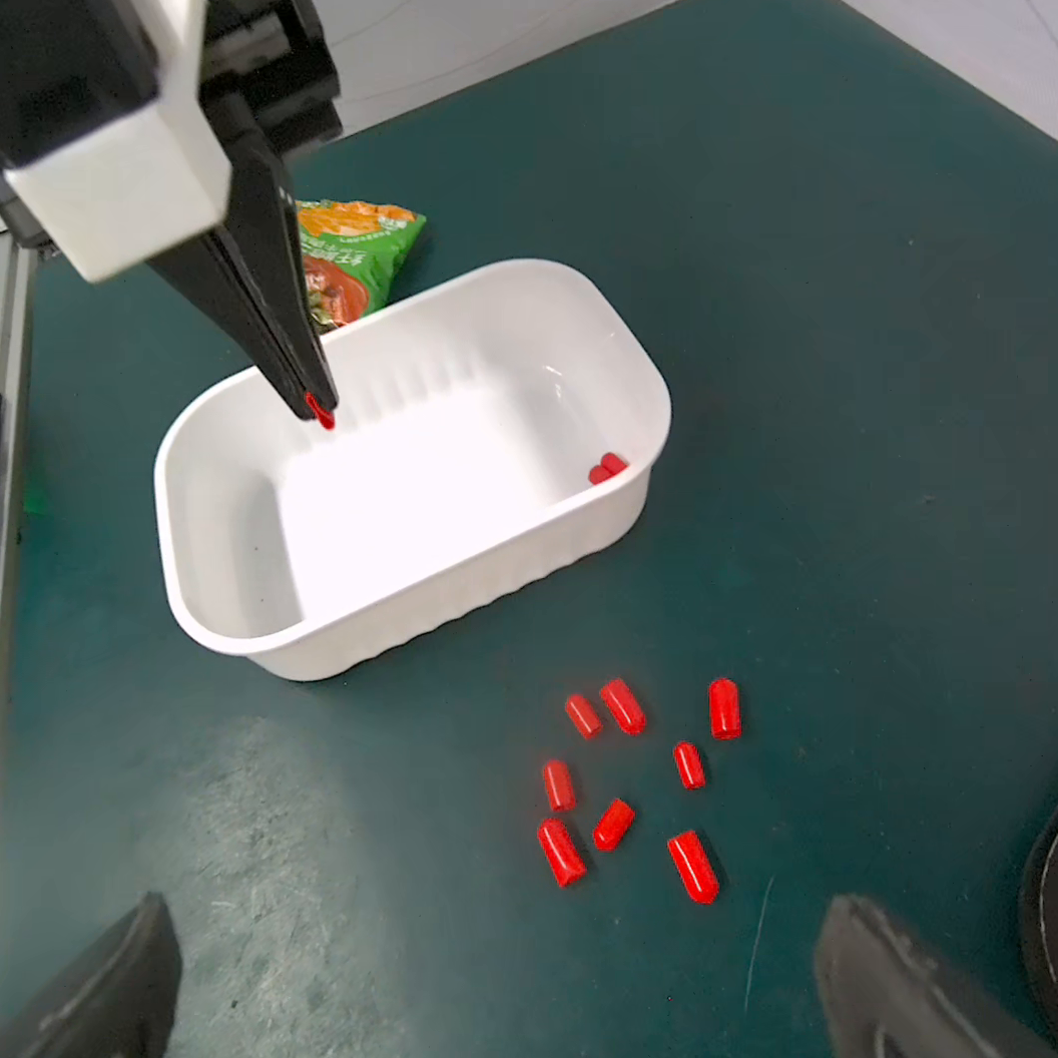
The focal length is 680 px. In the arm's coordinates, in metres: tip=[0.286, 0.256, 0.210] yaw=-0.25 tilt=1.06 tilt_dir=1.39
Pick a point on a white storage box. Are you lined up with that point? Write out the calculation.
White storage box: pixel (341, 538)
Spot straight below the gripper: (554, 1017)
Gap right in the image: about -0.115 m
Gap up in the image: about 0.223 m
Image right, in the arm's axes = (cos(yaw), sin(yaw)) = (cos(-0.25), sin(-0.25)) = (0.969, -0.247)
Image up, in the arm's axes = (-sin(yaw), cos(yaw)) = (0.247, 0.969)
Move = gap right * image right + gap up * image up = -0.115 * (0.969, -0.247) + 0.223 * (0.247, 0.969) = (-0.056, 0.244) m
Goal = tip + move = (0.286, 0.256) + (-0.056, 0.244) = (0.230, 0.500) m
Length of the move = sqrt((-0.056)^2 + 0.244^2) = 0.250 m
Lined up (within 0.02 m)? 0.250 >= 0.02, so no
